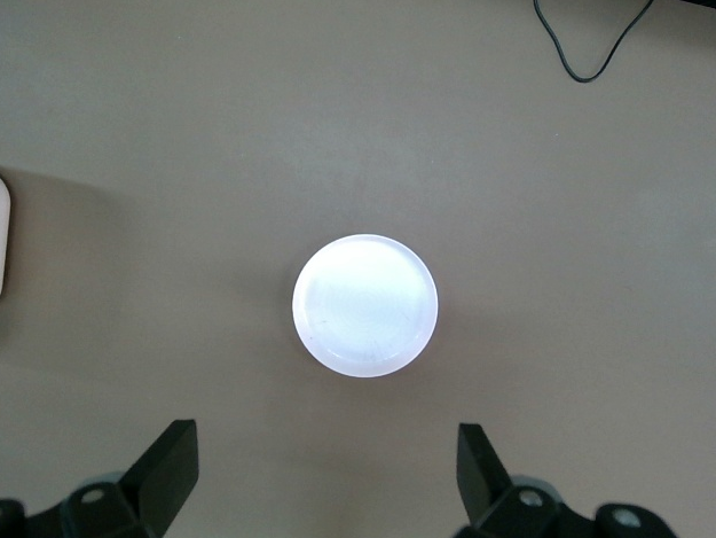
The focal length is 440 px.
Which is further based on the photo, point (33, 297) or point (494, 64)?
point (33, 297)

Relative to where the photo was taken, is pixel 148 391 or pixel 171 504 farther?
pixel 148 391

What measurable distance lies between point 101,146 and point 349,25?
0.35 meters

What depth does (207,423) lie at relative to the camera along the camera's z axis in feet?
1.97

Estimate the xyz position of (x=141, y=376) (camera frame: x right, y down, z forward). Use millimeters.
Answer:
(-292, 145, 595)

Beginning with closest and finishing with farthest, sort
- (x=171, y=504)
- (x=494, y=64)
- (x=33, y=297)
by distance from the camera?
(x=171, y=504), (x=494, y=64), (x=33, y=297)

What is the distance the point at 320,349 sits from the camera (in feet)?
1.90

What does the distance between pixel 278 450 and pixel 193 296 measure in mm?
239

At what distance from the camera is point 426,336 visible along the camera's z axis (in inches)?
22.36

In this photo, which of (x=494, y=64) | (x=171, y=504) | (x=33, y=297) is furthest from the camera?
(x=33, y=297)

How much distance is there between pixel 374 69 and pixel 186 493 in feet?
1.71

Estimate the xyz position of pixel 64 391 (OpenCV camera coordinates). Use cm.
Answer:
(-39.9, 16.7, 59.9)

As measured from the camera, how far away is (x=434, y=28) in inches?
21.22

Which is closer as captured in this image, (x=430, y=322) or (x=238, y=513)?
(x=430, y=322)

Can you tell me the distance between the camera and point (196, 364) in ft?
1.94

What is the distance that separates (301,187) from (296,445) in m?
0.35

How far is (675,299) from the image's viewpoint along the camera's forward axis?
570 mm

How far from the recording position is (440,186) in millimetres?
560

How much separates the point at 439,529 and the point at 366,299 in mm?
342

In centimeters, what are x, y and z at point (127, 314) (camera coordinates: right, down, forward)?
(-30.5, 6.1, 58.6)

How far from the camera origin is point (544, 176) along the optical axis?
55.6 cm

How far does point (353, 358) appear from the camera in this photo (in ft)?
1.90

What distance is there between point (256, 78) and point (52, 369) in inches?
18.61
